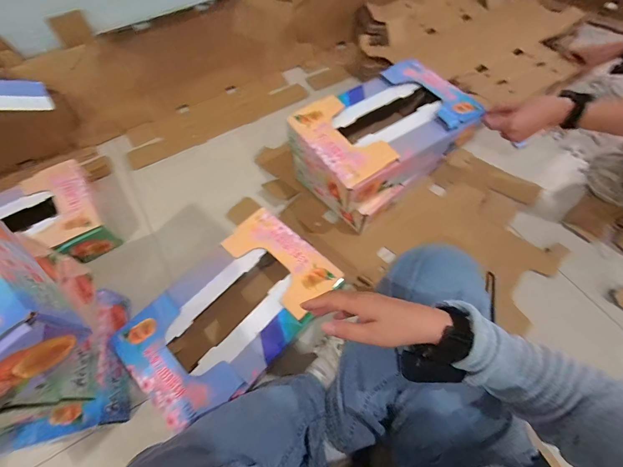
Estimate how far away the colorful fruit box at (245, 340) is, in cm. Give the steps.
Endpoints: (145, 393), (312, 246)
Physical size ≈ 46.8 cm
Size in pixels = √((312 − 145)² + (393 − 246)²) = 222 px
Focal length ≈ 290 px
Depth = focal length × physical size / size in pixels = 290 × 46.8 / 222 = 61.1 cm
